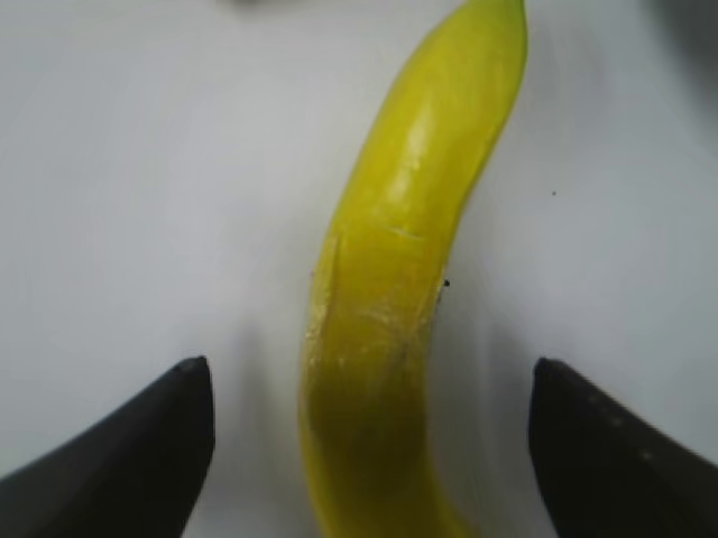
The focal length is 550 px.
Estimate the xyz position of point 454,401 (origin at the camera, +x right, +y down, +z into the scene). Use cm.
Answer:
(2.8, 4.6, 16.9)

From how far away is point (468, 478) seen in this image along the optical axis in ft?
0.556

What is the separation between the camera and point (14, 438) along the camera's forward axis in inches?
6.53

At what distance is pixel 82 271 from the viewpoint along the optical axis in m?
0.166

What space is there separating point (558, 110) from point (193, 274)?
12.2cm

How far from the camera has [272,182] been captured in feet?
0.548

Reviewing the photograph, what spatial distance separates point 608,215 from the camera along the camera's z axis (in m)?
0.170

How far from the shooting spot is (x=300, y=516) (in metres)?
0.168

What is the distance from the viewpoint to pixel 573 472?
0.099 meters

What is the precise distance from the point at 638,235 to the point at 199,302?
0.136m

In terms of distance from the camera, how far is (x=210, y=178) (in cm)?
16.7

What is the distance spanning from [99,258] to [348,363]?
0.277 feet

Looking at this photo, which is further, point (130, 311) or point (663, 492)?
point (130, 311)

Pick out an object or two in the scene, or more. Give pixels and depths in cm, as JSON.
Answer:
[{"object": "banana", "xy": [404, 293], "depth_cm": 14.1}]

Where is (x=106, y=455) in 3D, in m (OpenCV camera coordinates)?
(-0.037, 0.029, 0.081)

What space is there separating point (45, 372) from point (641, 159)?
191 millimetres

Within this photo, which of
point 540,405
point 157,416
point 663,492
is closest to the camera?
point 663,492

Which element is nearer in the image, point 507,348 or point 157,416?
point 157,416
